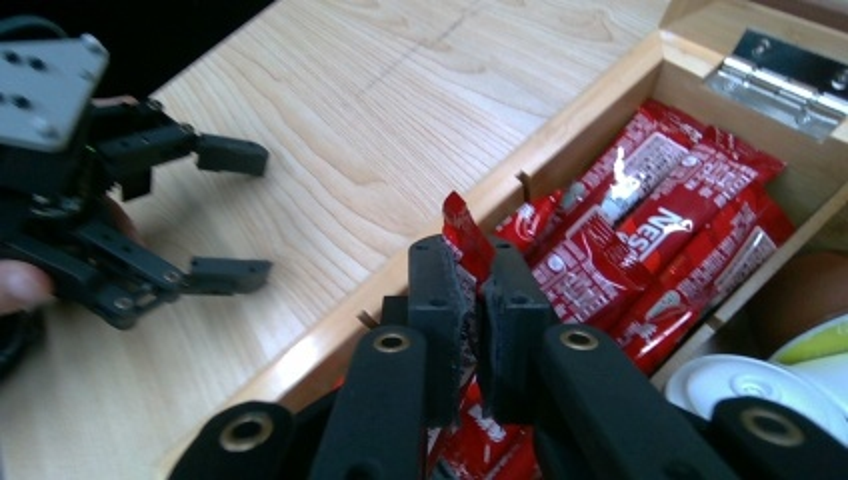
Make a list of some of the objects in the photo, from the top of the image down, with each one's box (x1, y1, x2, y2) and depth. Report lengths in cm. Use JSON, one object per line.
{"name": "wooden box", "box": [232, 0, 848, 410], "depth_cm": 15.1}
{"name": "brown egg", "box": [746, 252, 848, 356], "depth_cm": 13.2}
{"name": "white plastic lid", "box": [664, 354, 848, 446], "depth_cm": 11.0}

